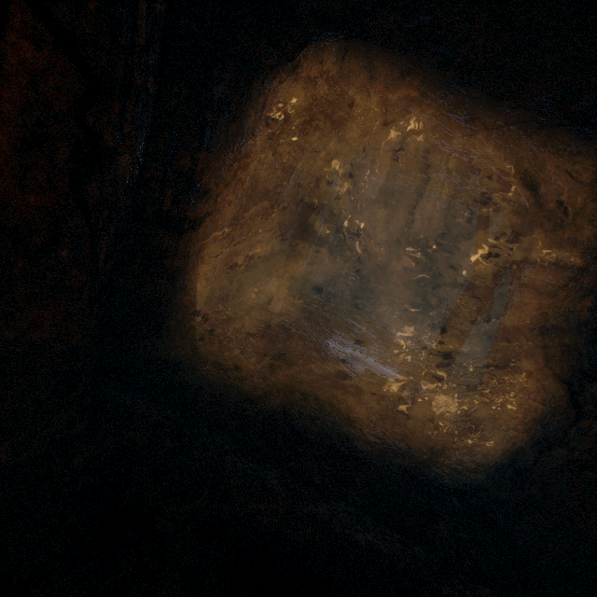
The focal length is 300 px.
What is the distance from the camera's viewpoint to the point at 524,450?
11.7 feet

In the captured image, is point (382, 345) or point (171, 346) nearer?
point (171, 346)

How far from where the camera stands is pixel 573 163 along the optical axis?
4.23 meters

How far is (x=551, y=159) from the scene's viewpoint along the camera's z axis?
14.4ft

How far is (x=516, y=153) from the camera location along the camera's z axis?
459 cm

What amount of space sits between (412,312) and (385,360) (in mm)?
5277

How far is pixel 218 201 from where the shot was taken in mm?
4230

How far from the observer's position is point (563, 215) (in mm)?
4664

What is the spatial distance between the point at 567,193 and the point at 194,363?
6.02 m

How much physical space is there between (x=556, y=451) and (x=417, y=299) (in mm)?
8954

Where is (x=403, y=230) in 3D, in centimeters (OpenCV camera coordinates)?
(388, -250, 1102)

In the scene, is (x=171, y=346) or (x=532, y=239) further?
(x=532, y=239)

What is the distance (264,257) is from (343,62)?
4.67m

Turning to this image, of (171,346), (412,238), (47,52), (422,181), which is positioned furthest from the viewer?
(412,238)

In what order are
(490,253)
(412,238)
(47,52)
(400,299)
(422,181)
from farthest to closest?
(400,299), (412,238), (422,181), (490,253), (47,52)

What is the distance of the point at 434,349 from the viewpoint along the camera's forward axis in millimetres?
7059

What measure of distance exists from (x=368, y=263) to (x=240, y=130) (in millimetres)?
8565

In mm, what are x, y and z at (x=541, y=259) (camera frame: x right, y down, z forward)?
(4054, -646, 4980)

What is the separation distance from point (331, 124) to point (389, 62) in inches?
63.4

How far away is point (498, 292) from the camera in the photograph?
10867 millimetres

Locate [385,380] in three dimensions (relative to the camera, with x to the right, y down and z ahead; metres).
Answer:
(1.70, 1.59, 5.82)

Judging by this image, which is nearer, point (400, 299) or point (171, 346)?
point (171, 346)

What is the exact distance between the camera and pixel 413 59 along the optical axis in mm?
3607
